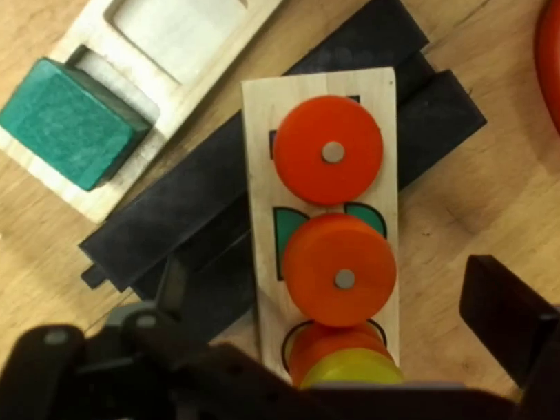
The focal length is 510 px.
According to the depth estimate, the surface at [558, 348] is 10 centimeters from the camera.
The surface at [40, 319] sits 21 centimeters from the camera.
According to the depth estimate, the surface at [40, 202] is 20 centimeters from the camera.
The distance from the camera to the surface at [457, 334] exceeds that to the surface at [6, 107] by 8 centimeters.
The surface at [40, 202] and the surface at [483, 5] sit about 20 centimeters from each other.
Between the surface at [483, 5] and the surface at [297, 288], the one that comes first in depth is the surface at [297, 288].
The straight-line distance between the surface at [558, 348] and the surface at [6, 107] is 16 centimeters.
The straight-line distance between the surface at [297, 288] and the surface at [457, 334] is 10 centimeters.
